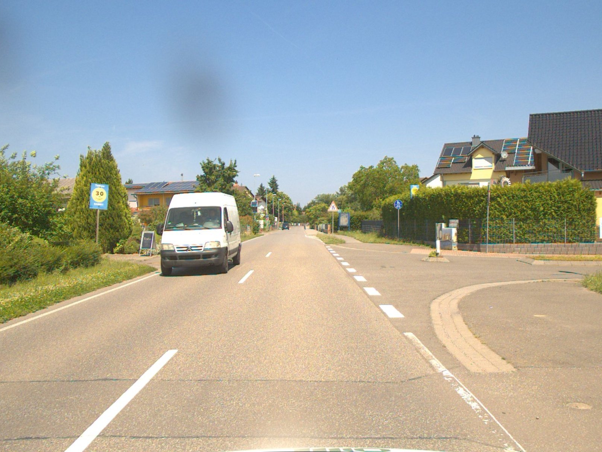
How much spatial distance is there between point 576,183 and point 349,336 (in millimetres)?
25998

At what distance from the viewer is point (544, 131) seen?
39.3 meters

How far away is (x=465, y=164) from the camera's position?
73.0 metres

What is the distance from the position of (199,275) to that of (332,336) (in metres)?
10.4

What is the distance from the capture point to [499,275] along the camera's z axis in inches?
720

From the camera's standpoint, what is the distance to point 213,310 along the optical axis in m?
10.5

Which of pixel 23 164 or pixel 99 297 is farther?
pixel 23 164

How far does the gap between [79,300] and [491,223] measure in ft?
77.2

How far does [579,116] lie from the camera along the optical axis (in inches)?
1552

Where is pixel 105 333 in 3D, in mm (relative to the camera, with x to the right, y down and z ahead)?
(-2705, 1426, 8468)

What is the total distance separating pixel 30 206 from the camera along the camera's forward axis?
17877 millimetres

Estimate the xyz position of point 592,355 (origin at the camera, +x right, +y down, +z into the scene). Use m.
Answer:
(3.27, 1.38, 6.76)

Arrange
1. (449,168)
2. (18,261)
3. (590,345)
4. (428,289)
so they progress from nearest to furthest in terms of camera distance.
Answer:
1. (590,345)
2. (428,289)
3. (18,261)
4. (449,168)

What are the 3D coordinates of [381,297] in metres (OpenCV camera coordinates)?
(1.65, 1.40, 12.45)

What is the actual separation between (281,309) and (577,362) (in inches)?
210

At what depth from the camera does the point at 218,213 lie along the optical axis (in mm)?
20260

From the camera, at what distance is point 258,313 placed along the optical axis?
10182mm

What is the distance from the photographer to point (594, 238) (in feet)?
99.7

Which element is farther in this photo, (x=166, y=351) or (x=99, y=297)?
(x=99, y=297)

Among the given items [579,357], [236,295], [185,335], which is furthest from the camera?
[236,295]

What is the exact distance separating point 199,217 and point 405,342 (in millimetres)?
13306

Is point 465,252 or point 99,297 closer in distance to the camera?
point 99,297

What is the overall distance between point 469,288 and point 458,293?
114cm
